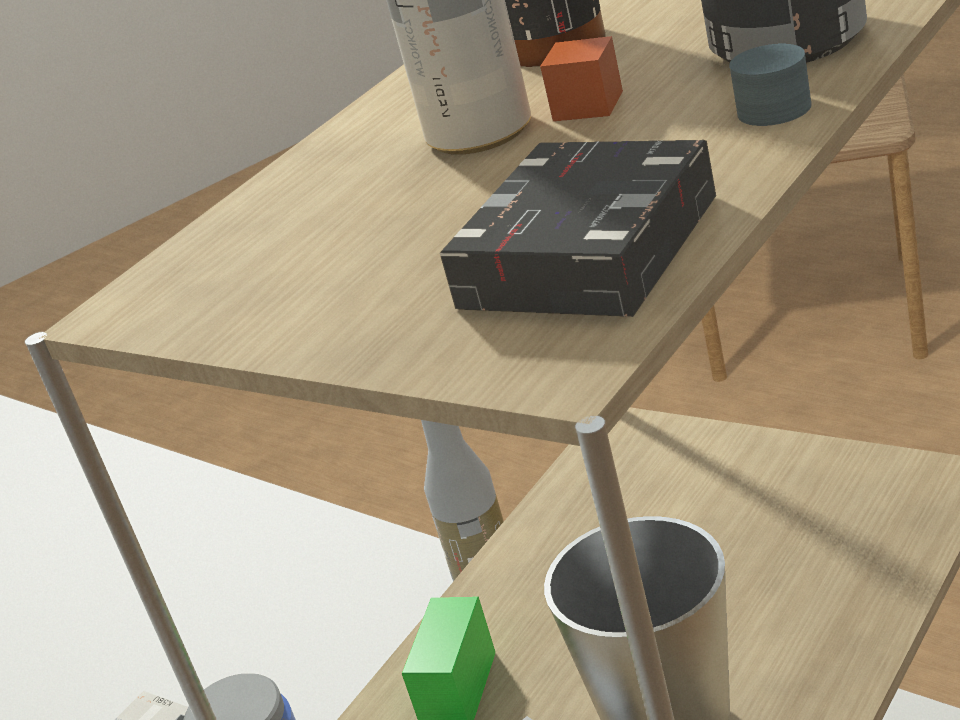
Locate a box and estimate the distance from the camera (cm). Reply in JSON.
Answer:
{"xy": [581, 228], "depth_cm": 57.8}

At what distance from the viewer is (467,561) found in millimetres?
1374

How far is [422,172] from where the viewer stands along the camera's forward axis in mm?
725

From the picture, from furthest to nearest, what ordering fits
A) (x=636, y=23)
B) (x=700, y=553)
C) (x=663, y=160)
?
1. (x=636, y=23)
2. (x=700, y=553)
3. (x=663, y=160)

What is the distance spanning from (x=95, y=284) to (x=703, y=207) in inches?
143.75

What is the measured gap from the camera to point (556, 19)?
79.3 centimetres

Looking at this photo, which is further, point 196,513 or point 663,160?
point 196,513

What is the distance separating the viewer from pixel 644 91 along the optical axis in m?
0.745

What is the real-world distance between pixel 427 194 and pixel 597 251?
0.162 metres

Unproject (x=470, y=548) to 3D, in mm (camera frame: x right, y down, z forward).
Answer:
(-8, 167, 1366)

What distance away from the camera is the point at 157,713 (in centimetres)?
129.4

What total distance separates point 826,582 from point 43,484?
1.165 metres

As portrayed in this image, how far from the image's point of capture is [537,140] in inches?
28.56

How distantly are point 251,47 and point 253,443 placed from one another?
1.640 m

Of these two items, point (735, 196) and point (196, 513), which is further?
point (196, 513)

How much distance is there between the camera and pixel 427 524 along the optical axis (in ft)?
9.297

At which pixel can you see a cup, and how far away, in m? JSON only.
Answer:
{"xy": [670, 593], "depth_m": 0.803}

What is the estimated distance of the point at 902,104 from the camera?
109.84 inches

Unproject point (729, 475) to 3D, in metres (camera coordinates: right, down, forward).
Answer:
(0.159, 0.073, 0.982)
